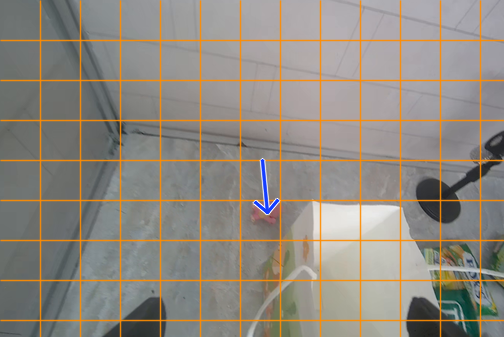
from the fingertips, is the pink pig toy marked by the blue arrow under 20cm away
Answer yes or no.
no
